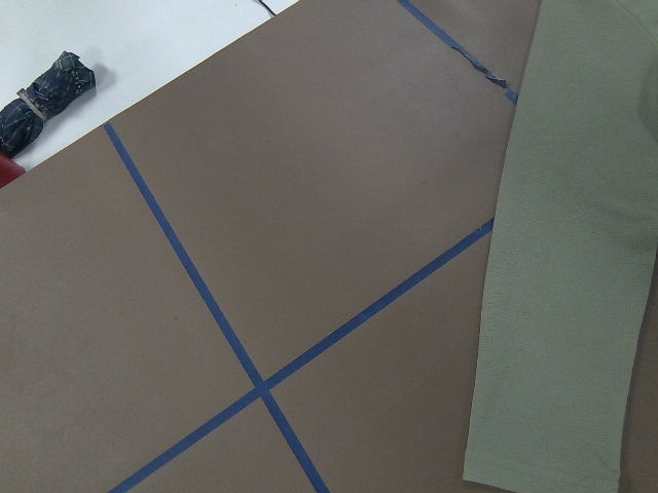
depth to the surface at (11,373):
498mm
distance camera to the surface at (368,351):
454mm
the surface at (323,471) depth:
421mm
